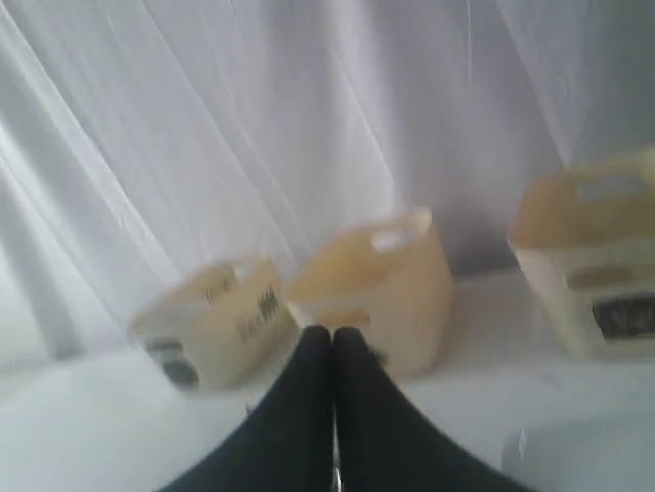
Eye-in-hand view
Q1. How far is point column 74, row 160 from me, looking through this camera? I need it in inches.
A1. Maybe 40.8 in.

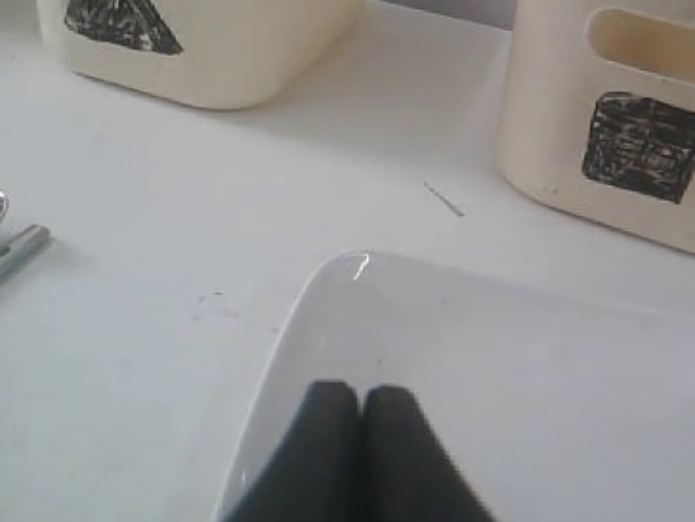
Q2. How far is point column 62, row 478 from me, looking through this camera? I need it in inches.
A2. Maybe 13.2 in.

